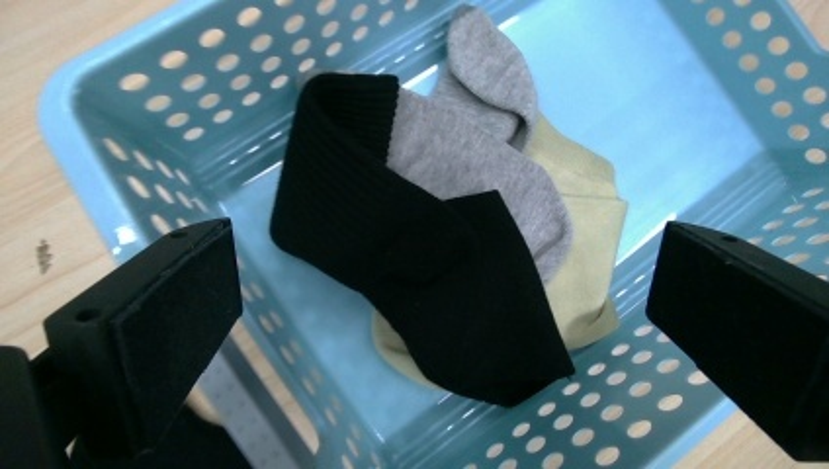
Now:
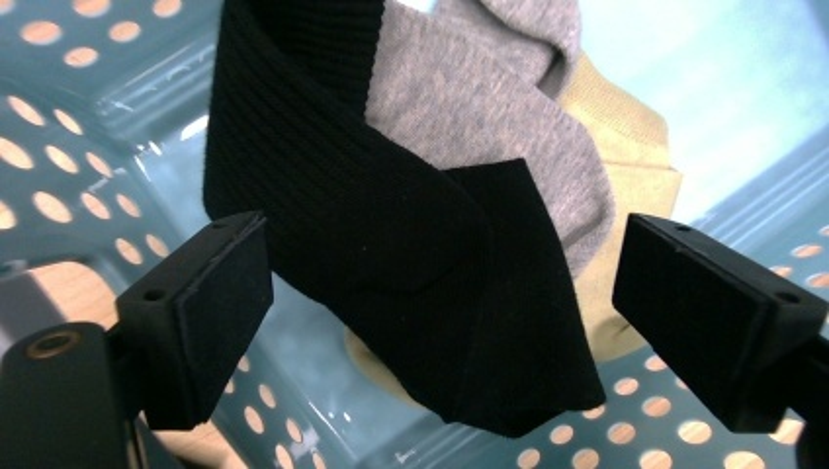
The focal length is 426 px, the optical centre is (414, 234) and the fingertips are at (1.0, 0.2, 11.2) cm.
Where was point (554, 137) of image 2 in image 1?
[521, 177]
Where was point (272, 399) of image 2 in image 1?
[318, 379]
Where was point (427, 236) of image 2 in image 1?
[431, 244]
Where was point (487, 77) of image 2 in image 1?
[471, 137]
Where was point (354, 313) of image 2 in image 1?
[382, 299]
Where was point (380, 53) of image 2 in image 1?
[396, 124]
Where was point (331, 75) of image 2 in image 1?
[364, 139]
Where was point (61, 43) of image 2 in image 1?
[185, 126]
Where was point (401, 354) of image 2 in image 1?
[417, 334]
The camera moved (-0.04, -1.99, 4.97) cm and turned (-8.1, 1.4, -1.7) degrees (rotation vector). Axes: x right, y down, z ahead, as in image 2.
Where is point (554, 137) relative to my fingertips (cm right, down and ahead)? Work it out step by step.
Match in image 1: (521, 177)
Lens distortion: small
Without the rotation = (521, 177) rotated by (8.1, -1.4, 1.7) degrees = (516, 118)
Disparity in x = 516 - 554 = -38 px
Pixels from centre = 516 - 414 = 102 px
Depth = (focal length * move right - pixels from centre * move ahead) / disparity = (426 * (-0.04) - 102 * 4.97) / (-38) = (-17.04 - 506.94) / (-38) = -523.98 / (-38) = 13.8 cm
Right of the camera = (x - centre x) * depth / focal length = (554 - 414) * 13.8 / 426 = 4.5 cm
Down from the camera = (y - centre y) * depth / focal length = (137 - 234) * 13.8 / 426 = -3.1 cm
From the fingertips = (right, down, depth) - fingertips = (4.5, -3.1, 13.8) - (1.0, 0.2, 11.2) = (3.5, -3.3, 2.6) cm
Between the fingers? no
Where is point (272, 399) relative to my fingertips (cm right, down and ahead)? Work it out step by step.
Match in image 1: (318, 379)
Lens distortion: small
Without the rotation = (318, 379) rotated by (8.1, -1.4, 1.7) degrees = (307, 312)
Disparity in y = 312 - 399 = -87 px
Pixels from centre = 312 - 234 = 78 px
Depth = (focal length * move down - pixels from centre * move ahead) / disparity = (426 * (-1.99) - 78 * 4.97) / (-87) = (-847.74 - 387.66) / (-87) = -1235.4 / (-87) = 14.2 cm
Right of the camera = (x - centre x) * depth / focal length = (272 - 414) * 14.2 / 426 = -4.7 cm
Down from the camera = (y - centre y) * depth / focal length = (399 - 234) * 14.2 / 426 = 5.5 cm
From the fingertips = (right, down, depth) - fingertips = (-4.7, 5.5, 14.2) - (1.0, 0.2, 11.2) = (-5.7, 5.3, 3.0) cm
Between the fingers? no
